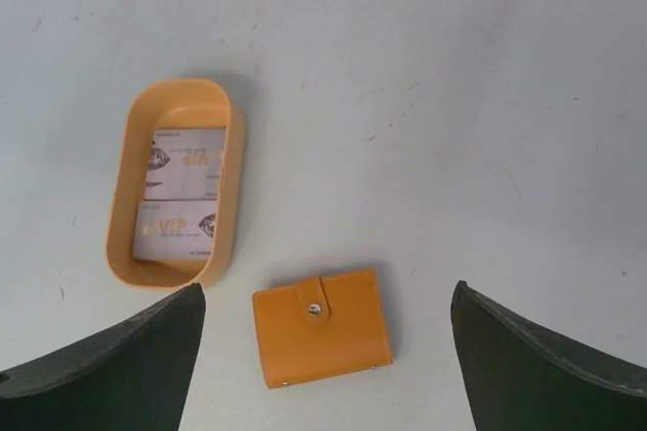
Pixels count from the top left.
The horizontal offset in the image from the tool tip to the orange-tan bifold card holder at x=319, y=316 is 0.7 cm to the left.
The approach depth from the fingertips to the orange-tan bifold card holder is about 9.2 cm.
